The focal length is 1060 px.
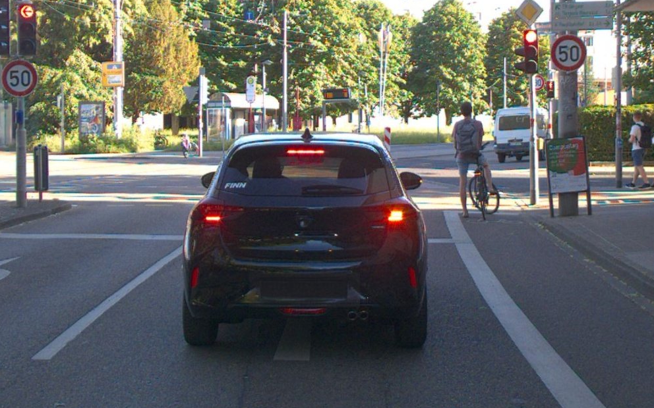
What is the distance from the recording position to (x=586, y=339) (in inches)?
304

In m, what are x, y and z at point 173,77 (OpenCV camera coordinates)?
(-9.10, -7.14, 63.13)

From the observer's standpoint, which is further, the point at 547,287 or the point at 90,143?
the point at 90,143

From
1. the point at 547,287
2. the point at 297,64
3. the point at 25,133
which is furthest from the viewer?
the point at 297,64

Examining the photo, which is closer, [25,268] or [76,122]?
[25,268]

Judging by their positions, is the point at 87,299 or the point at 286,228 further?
the point at 87,299

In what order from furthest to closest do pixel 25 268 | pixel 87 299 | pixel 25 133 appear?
1. pixel 25 133
2. pixel 25 268
3. pixel 87 299

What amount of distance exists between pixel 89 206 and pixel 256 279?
42.5 feet

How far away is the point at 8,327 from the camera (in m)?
8.09

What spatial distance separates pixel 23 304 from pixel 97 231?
19.6 feet

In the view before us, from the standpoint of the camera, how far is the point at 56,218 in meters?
17.2

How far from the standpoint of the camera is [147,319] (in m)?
8.40

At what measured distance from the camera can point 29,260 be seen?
1192cm

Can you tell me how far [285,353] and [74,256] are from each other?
5.84 meters

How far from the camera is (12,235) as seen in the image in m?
14.4

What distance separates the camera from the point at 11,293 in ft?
31.6

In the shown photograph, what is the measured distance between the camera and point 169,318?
8.42 meters

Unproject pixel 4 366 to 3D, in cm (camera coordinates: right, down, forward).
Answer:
(-201, 96, 676)

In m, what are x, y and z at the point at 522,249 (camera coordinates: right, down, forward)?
(2.42, 0.54, 13.18)

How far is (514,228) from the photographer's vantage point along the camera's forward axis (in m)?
15.9

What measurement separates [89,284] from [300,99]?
65.5 meters

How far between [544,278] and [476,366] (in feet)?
12.6

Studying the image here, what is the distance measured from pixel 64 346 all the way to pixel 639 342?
13.2ft
